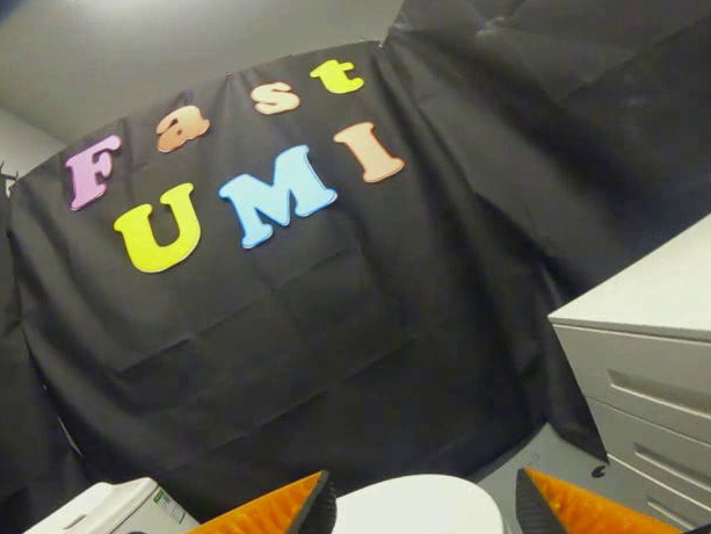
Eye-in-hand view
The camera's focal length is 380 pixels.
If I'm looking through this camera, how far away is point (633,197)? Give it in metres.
0.738
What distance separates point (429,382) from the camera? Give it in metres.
1.133
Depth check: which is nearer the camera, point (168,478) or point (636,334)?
point (636,334)
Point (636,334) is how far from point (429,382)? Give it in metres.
0.926
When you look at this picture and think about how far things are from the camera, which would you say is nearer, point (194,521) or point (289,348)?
point (194,521)
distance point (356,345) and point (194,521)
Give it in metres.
0.777
